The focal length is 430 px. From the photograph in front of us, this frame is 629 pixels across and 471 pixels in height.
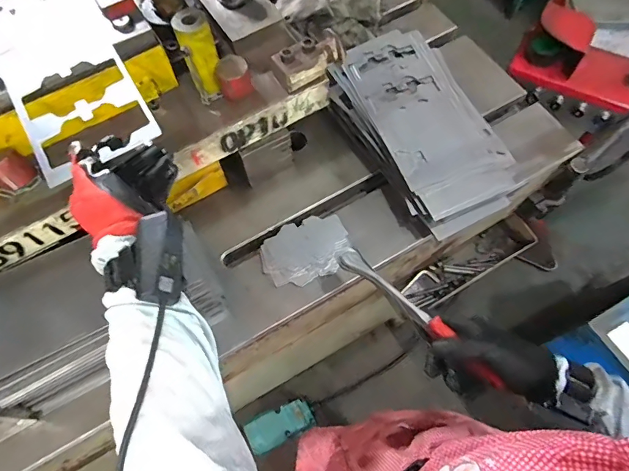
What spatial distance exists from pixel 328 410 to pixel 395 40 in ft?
3.593

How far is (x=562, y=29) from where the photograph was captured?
101.1 cm

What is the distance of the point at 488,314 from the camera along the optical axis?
65.57 inches

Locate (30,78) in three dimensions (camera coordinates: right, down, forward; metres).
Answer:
(-0.313, -0.173, 0.471)

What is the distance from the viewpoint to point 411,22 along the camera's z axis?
0.812 metres

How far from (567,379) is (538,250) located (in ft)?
4.729

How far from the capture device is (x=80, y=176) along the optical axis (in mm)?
388

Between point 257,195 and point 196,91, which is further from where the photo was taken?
point 257,195

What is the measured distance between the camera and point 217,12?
1.989ft

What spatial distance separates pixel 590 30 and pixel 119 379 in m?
1.220

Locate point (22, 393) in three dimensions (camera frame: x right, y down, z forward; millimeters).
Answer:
(-335, 181, 478)

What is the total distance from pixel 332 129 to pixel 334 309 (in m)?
0.281

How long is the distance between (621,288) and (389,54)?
1.486 m

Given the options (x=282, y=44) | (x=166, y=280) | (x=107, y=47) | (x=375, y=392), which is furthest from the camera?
(x=375, y=392)

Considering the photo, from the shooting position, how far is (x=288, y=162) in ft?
2.227

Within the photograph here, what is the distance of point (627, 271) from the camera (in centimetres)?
160.0

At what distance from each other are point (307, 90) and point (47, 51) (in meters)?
0.306

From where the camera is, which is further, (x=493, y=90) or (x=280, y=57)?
(x=493, y=90)

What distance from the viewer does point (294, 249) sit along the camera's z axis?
596mm

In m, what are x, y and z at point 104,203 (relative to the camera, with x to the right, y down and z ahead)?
(-0.186, -0.028, 0.376)

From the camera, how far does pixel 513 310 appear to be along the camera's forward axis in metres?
1.671

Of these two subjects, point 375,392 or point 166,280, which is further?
point 375,392

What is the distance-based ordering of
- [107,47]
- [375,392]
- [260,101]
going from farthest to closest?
[375,392] > [260,101] > [107,47]
